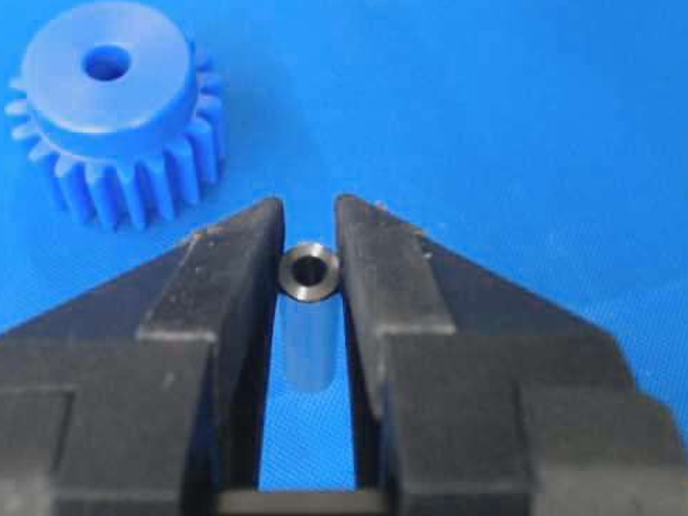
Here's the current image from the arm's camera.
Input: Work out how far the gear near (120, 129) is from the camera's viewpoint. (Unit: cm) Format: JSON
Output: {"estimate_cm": 25.0}
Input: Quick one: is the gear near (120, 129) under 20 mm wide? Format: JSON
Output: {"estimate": false}
